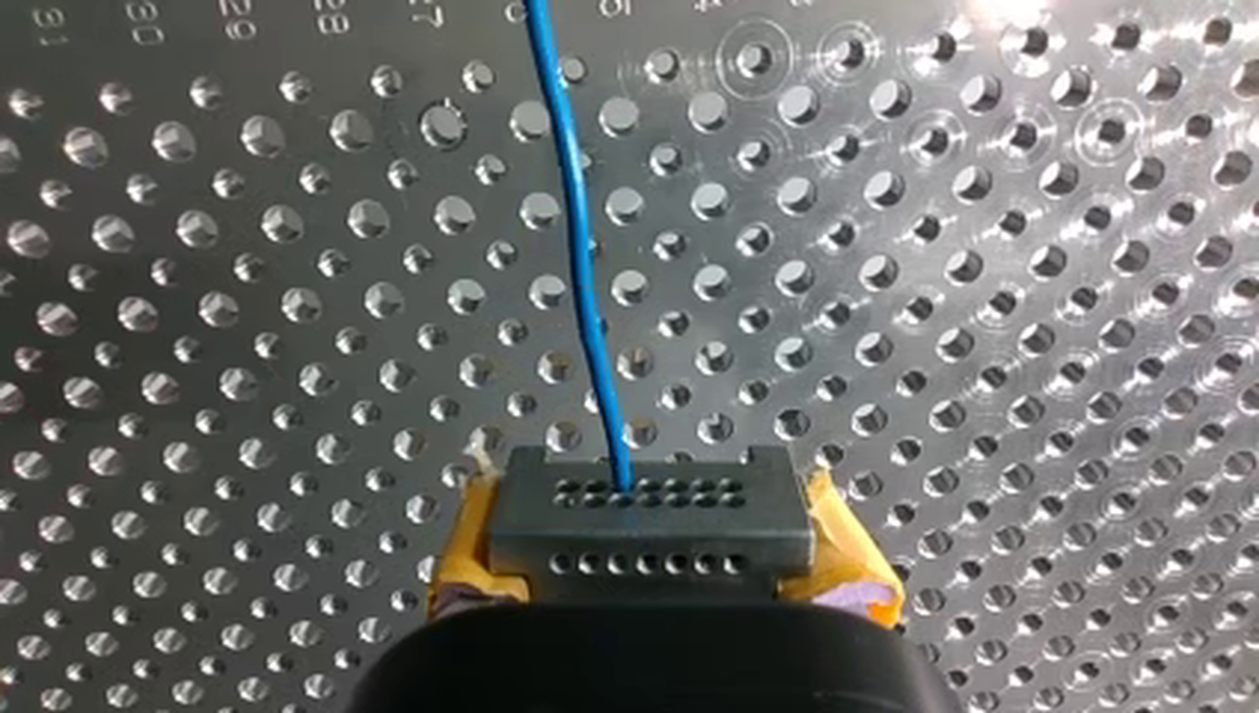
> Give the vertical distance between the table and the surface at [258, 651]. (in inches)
0.0
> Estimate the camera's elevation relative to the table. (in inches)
8.1
